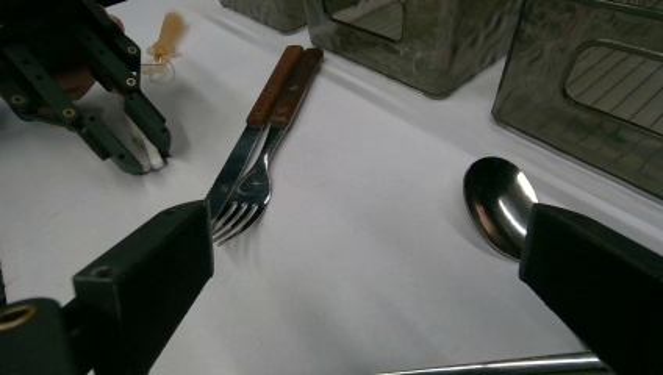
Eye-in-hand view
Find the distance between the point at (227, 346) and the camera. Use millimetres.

141 millimetres

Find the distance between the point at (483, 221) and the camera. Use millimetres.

152 millimetres

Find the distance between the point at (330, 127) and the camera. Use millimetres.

229 millimetres

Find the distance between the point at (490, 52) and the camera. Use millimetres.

241 millimetres

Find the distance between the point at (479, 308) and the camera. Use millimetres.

138 millimetres

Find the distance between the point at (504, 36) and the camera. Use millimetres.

243 millimetres

